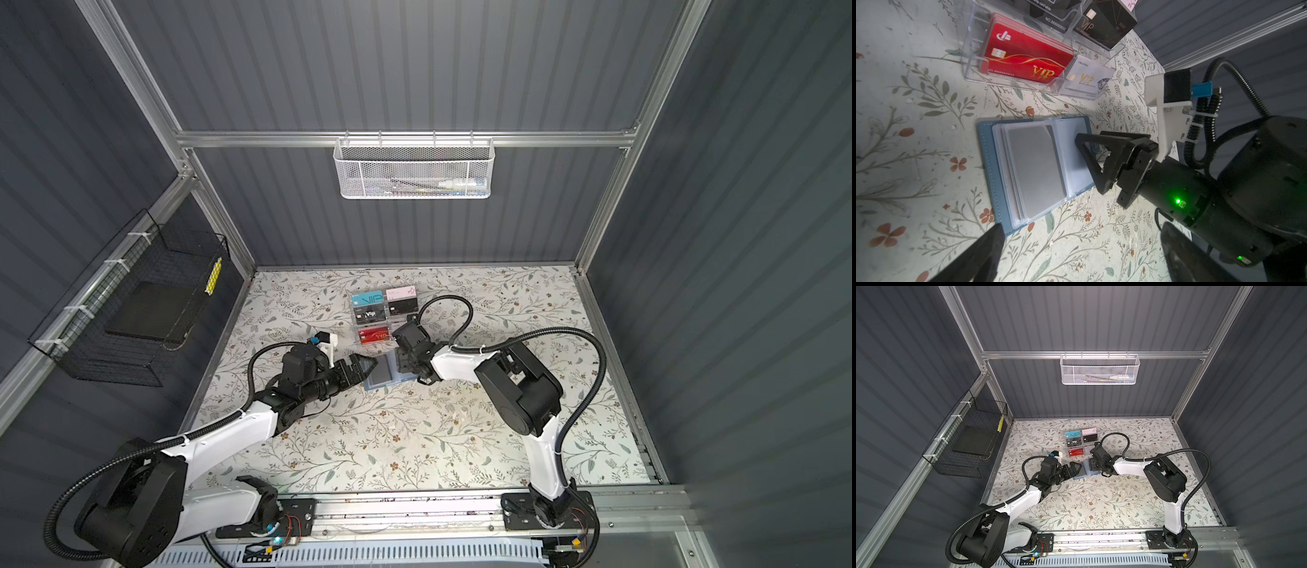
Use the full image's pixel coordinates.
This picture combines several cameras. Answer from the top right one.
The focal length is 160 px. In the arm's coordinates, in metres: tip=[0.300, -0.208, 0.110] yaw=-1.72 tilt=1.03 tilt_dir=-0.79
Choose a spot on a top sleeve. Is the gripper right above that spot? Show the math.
Top sleeve: at (1012, 136)
Spot straight below the gripper: (1015, 218)
Gap right in the picture ≈ -0.015 m
Gap up in the picture ≈ 0.072 m
Picture right, in the arm's axes = (cos(yaw), sin(yaw)) = (cos(-1.72), sin(-1.72)) = (-0.149, -0.989)
Picture up, in the arm's axes = (-sin(yaw), cos(yaw)) = (0.989, -0.149)
Move = gap right × picture right + gap up × picture up = -0.015 × (-0.149, -0.989) + 0.072 × (0.989, -0.149) = (0.073, 0.004) m
Target = tip + move = (0.300, -0.208) + (0.073, 0.004) = (0.373, -0.204) m
Distance to move = √(0.073² + 0.004²) = 0.073 m
Lined up (within 0.02 m)? 0.073 ≥ 0.02, so no
